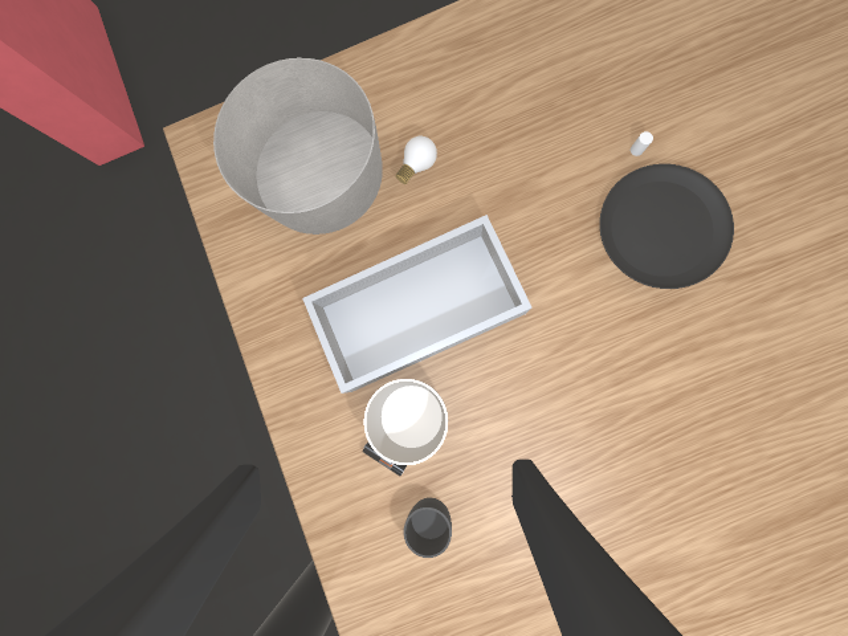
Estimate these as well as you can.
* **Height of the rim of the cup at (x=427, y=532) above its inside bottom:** 42 mm
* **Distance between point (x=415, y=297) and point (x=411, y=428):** 147 mm
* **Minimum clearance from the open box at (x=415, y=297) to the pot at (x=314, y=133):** 68 mm
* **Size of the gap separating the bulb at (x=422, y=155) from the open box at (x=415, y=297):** 83 mm
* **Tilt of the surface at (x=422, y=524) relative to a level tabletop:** 1°
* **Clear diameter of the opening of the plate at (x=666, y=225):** 141 mm
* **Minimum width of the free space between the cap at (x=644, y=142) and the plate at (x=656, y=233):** 19 mm
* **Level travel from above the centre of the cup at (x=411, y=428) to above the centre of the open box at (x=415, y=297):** 121 mm
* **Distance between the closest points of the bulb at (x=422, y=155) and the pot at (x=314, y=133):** 18 mm
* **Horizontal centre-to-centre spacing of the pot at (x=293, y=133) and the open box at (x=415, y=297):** 210 mm
